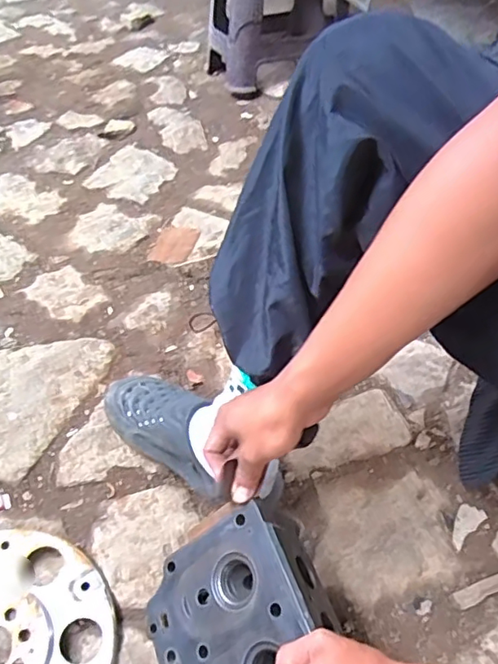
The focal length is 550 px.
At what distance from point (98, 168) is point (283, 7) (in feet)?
2.694

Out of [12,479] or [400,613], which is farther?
[12,479]

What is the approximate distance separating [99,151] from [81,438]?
773mm

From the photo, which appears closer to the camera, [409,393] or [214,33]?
[409,393]

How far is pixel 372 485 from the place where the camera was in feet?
2.381

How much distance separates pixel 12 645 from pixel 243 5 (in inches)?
52.84

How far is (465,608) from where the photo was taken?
2.096 ft

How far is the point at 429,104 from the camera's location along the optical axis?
45.4 centimetres

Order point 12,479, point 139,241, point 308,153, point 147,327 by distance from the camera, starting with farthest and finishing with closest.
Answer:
point 139,241, point 147,327, point 12,479, point 308,153

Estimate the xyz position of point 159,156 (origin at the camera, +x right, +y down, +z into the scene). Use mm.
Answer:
(-209, -396, 1290)

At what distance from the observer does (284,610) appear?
18.17 inches

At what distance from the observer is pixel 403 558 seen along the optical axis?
2.166 ft

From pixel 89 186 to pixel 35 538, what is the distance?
78.6cm

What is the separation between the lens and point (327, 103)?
45.5 centimetres

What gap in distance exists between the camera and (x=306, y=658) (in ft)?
1.359

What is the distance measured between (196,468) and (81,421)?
0.704ft

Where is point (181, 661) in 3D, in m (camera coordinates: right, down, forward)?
(-0.065, 0.316, 0.501)

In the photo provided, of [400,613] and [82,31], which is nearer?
[400,613]

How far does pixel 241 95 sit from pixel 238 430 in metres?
1.206

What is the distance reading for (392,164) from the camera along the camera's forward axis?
1.475ft

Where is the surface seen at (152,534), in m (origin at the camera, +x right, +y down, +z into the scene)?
(-0.119, 0.249, 0.652)

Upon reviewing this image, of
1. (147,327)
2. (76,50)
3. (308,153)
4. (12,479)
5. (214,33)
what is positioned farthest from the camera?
(76,50)

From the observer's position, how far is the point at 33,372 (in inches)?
31.91
